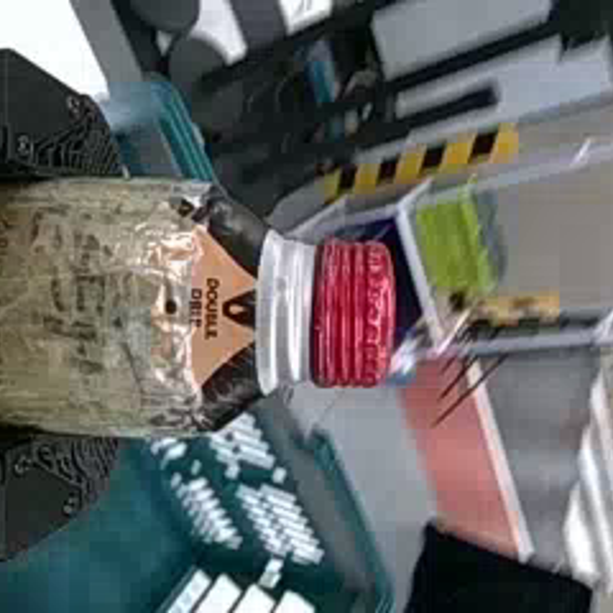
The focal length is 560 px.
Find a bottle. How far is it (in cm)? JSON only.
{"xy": [95, 307], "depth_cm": 12.6}
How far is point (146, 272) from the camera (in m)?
0.126
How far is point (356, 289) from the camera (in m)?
0.140
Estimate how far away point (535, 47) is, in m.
1.062
